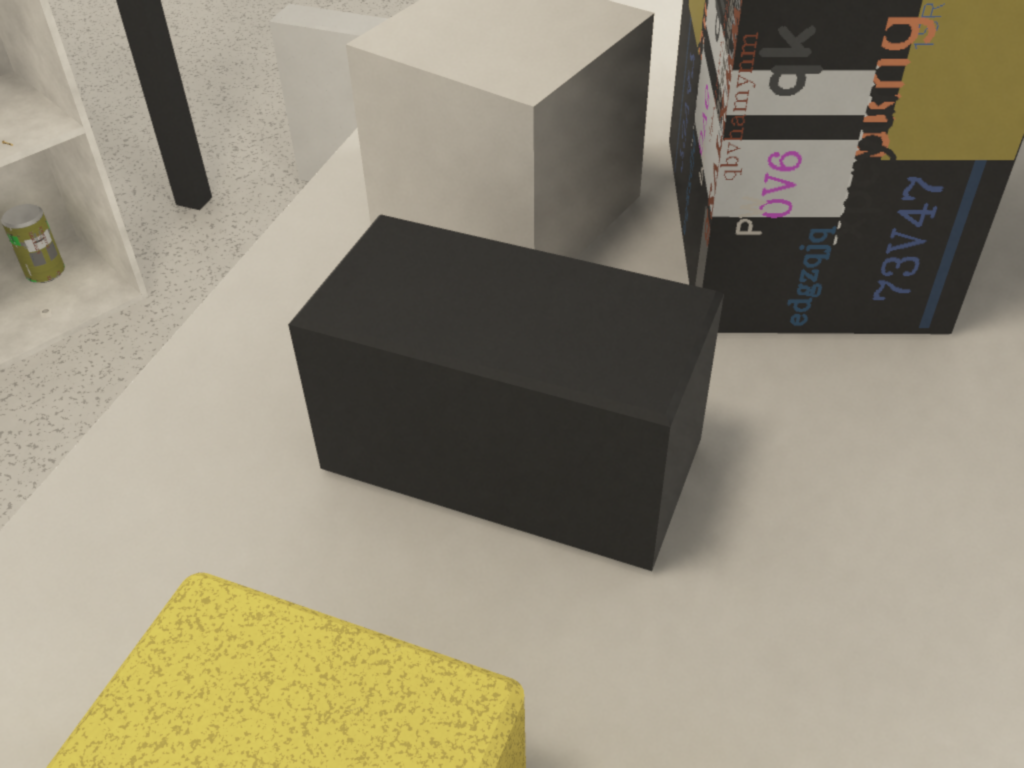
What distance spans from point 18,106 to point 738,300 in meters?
1.585

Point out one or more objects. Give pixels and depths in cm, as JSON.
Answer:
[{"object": "cube", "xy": [505, 117], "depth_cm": 26.2}]

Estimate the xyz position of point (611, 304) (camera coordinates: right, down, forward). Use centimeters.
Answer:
(2.1, -1.7, 21.9)

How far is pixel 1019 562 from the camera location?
0.229 metres

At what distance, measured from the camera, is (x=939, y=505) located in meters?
0.241

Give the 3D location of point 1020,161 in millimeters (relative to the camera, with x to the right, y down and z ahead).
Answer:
(166, -73, 342)

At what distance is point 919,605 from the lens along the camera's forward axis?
222mm

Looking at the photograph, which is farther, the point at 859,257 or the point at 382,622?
the point at 859,257

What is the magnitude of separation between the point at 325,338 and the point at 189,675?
0.246 ft

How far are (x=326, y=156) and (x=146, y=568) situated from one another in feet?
5.887

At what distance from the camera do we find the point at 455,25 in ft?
0.940

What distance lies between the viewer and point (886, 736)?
0.660 ft

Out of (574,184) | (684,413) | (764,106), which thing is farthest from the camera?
(574,184)

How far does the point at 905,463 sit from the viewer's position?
0.821ft

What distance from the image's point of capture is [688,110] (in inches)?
11.94

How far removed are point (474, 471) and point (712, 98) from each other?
11.1 cm

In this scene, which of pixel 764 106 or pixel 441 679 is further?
pixel 764 106

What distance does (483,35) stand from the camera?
282 mm
